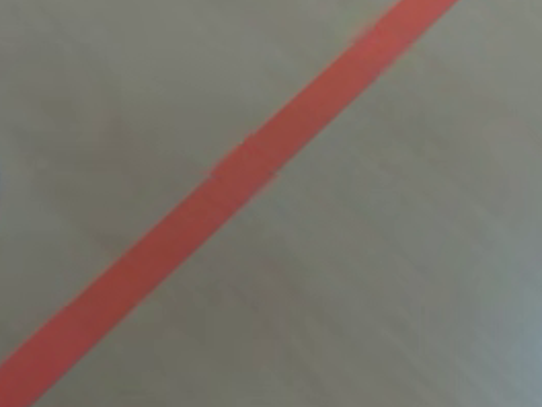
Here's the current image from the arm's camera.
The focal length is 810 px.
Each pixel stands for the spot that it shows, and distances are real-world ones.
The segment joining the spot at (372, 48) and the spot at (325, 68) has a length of 2.3 cm.
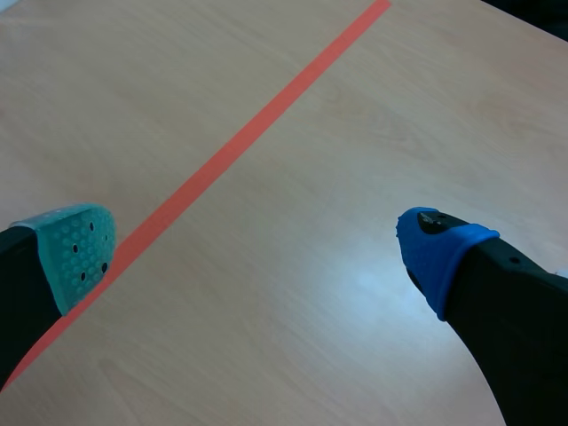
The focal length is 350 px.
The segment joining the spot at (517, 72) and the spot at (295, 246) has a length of 36.5 cm.
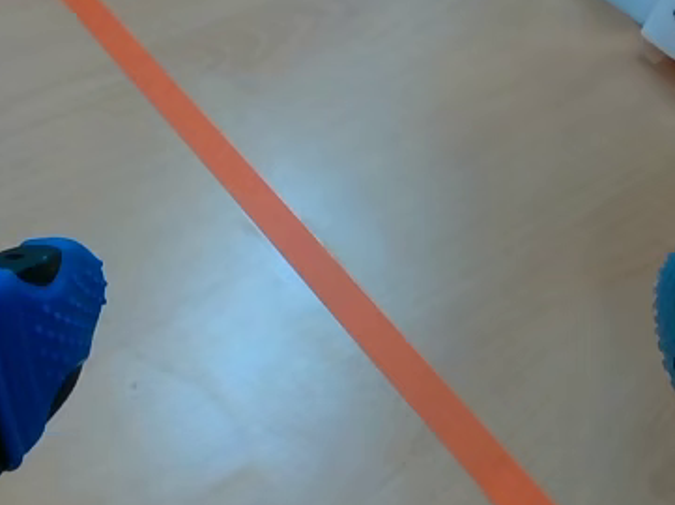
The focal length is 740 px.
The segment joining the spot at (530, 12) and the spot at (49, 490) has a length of 39.2 cm.
